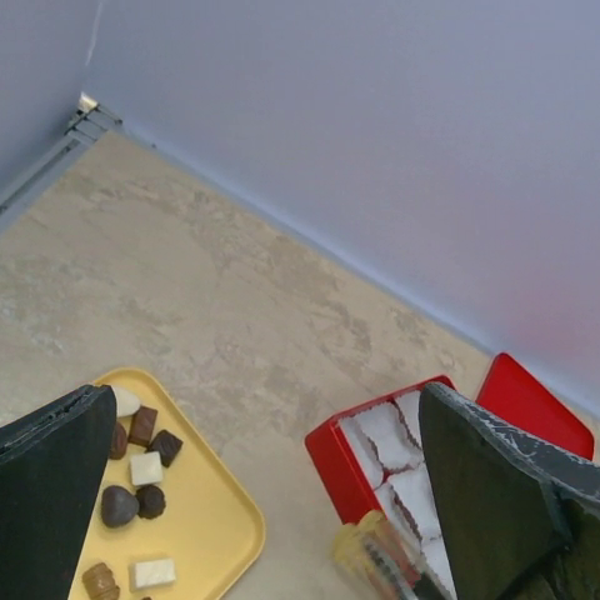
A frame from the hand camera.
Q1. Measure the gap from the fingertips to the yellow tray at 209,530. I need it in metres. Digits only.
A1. 0.389

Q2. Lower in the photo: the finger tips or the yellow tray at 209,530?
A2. the yellow tray at 209,530

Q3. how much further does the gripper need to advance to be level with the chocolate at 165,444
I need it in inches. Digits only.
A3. 6.3

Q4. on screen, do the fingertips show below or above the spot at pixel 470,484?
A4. above

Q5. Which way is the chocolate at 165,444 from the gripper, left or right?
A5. left

